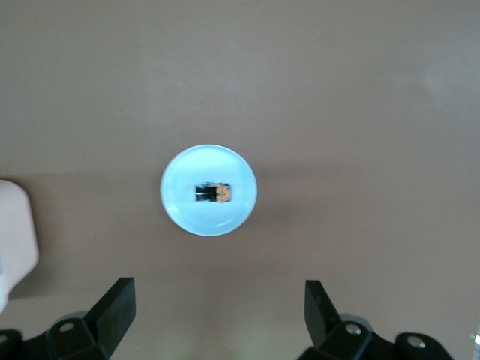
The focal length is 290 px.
In the approach direction, what's the distance between the fingertips and the orange switch in inches?
15.9
State the lateral offset of the orange switch with respect to the gripper tips. Answer in inches. Use signs: + is right.
-1.5
